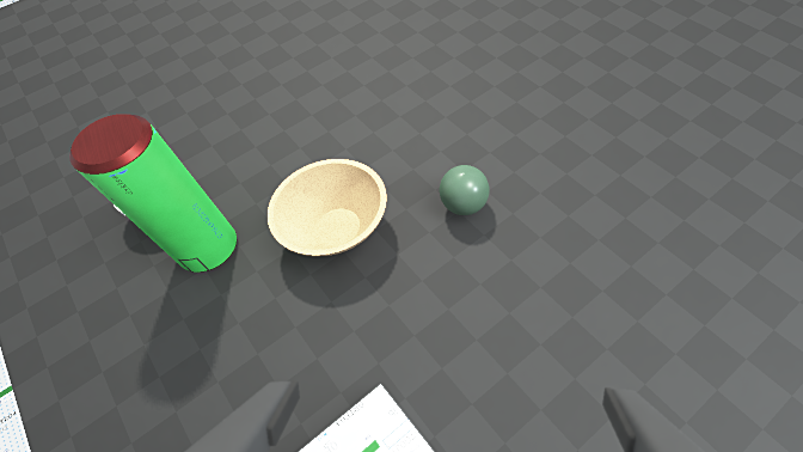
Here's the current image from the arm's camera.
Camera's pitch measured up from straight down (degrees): 36°
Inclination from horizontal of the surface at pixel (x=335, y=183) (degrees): 52°
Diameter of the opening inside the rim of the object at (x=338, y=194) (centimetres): 8.9 cm
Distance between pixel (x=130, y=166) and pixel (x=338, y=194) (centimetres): 16.3 cm
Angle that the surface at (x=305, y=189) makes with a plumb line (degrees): 36°
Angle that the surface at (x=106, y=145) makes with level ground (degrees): 0°
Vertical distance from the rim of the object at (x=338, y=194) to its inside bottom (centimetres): 3.3 cm
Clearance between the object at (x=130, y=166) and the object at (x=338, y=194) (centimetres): 4.0 cm
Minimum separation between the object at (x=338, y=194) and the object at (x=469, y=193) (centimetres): 4.6 cm
